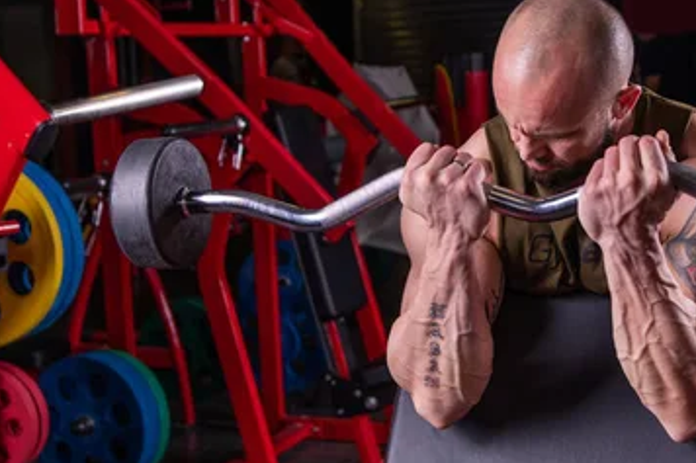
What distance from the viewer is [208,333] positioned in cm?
348

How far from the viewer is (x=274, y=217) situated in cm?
98

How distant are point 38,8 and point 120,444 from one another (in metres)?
5.82

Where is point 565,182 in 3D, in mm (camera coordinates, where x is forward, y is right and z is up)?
(1030, 193, 43)

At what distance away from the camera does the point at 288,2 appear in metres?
2.95

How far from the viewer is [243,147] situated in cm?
239

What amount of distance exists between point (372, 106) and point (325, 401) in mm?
1015

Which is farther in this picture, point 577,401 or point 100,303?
point 100,303

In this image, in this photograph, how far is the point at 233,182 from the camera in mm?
2452

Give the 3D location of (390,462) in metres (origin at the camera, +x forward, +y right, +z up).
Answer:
(1.02, 0.04, -0.20)

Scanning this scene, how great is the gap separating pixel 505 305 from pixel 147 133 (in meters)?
1.94

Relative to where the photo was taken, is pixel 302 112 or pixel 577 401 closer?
pixel 577 401

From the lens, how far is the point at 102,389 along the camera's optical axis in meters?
2.36

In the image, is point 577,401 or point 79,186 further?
point 79,186

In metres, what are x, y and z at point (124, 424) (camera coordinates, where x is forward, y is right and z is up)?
(2.35, -0.45, -0.39)

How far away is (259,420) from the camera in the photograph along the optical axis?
8.00 feet

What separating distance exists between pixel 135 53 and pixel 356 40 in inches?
91.3

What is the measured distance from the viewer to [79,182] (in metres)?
2.23

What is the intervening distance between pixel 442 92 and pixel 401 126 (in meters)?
1.77

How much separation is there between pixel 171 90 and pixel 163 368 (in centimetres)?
180

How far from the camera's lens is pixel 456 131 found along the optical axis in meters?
4.48

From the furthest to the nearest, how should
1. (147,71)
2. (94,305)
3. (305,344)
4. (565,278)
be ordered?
1. (147,71)
2. (94,305)
3. (305,344)
4. (565,278)

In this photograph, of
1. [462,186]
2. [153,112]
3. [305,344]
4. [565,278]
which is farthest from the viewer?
[305,344]
